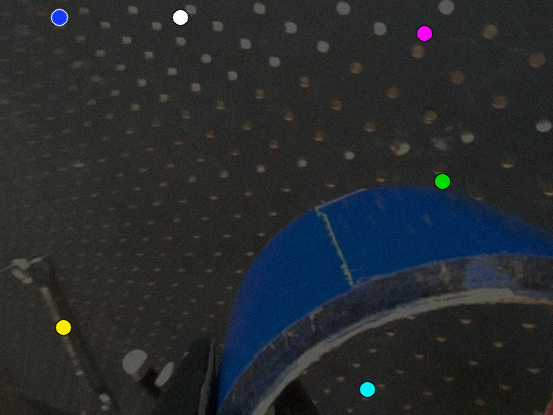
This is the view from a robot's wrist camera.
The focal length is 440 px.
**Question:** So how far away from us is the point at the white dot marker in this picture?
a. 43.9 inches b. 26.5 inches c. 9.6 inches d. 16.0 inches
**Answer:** c.

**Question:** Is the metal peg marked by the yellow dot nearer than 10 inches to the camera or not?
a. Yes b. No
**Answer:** b.

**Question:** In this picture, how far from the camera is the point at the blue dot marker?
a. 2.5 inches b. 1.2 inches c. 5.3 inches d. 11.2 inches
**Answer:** d.

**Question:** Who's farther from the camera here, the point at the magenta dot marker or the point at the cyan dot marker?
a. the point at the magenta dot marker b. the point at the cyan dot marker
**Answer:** b.

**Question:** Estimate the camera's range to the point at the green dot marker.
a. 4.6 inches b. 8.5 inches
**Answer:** b.

